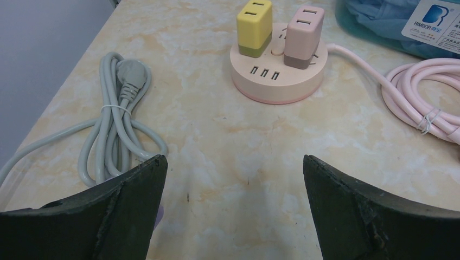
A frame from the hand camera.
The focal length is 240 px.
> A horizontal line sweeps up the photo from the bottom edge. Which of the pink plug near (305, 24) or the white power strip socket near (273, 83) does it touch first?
the white power strip socket
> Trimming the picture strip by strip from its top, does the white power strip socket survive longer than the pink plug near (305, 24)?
yes
